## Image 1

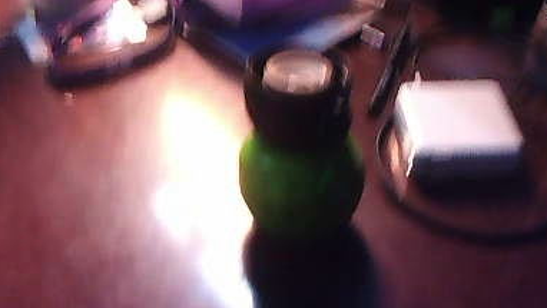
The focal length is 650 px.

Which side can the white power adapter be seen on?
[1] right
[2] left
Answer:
[1]
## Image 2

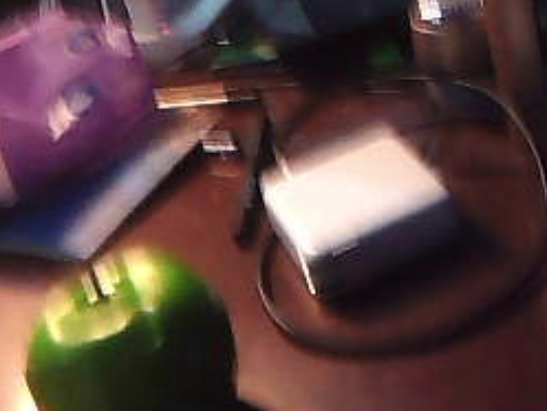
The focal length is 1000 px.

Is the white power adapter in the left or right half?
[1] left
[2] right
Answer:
[2]
